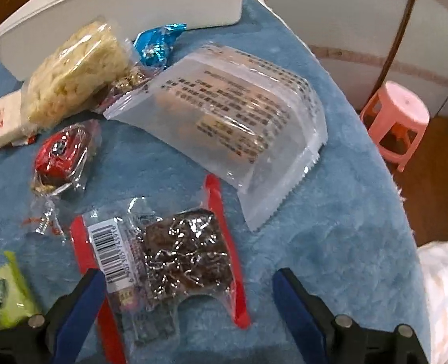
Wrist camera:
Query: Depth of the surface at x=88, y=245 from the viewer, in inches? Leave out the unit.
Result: 4.6
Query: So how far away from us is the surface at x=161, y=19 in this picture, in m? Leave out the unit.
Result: 0.211
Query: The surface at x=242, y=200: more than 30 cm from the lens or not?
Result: no
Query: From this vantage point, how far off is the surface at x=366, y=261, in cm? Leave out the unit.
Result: 11.7
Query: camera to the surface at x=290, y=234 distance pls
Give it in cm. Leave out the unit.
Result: 12.4
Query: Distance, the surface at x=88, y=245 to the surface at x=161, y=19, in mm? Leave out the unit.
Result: 231
